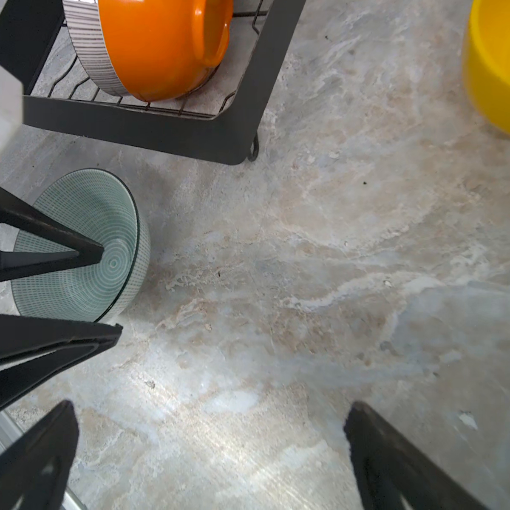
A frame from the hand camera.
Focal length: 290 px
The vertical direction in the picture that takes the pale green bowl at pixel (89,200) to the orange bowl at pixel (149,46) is up.
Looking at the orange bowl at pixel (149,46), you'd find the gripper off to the right in this shot.
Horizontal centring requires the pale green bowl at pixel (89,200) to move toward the right.
